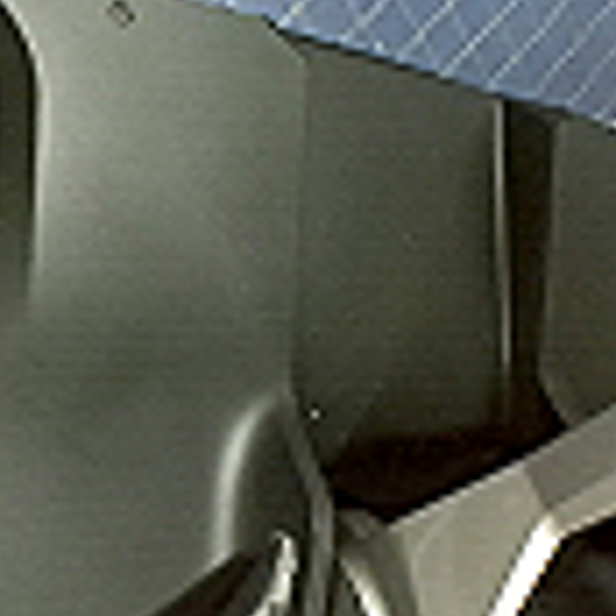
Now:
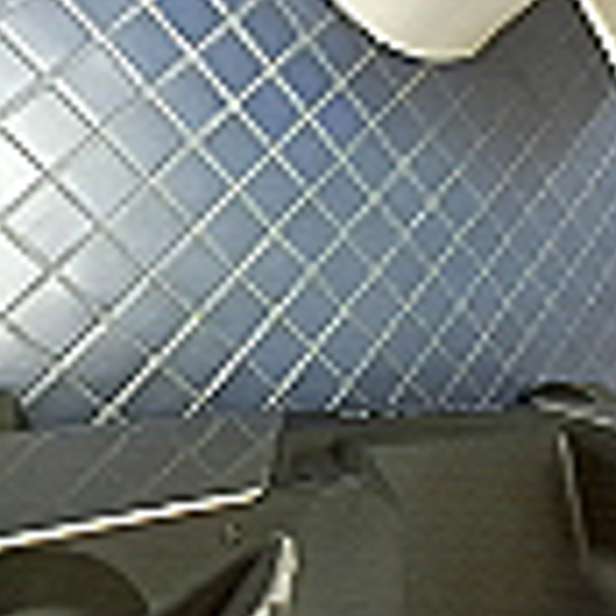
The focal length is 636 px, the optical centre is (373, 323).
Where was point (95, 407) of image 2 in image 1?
hidden
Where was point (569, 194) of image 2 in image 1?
out of view
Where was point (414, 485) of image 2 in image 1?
[351, 89]
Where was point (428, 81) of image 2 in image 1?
out of view
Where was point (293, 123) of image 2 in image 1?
out of view
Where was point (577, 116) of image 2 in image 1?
out of view
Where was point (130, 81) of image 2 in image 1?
out of view
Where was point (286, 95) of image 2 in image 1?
out of view
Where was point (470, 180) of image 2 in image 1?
out of view
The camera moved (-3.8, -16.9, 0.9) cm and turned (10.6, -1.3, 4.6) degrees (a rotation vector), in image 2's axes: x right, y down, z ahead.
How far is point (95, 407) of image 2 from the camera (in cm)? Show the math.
Same point in image 1: hidden, so can't triangulate
Estimated depth ≈ 49.5 cm
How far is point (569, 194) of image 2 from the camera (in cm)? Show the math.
Same point in image 1: out of view, so can't triangulate
Estimated depth ≈ 77.9 cm
